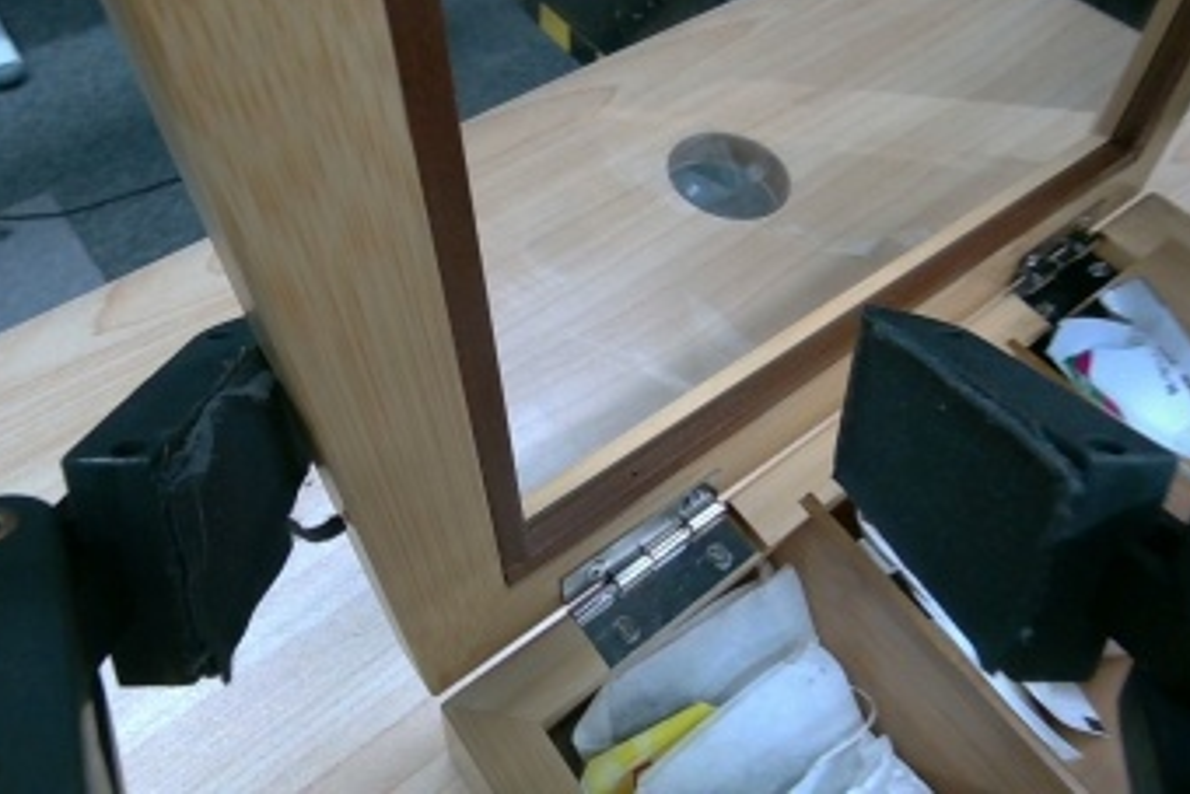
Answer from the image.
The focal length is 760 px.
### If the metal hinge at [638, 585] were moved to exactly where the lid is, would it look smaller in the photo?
yes

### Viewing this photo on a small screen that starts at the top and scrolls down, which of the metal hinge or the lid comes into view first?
the lid

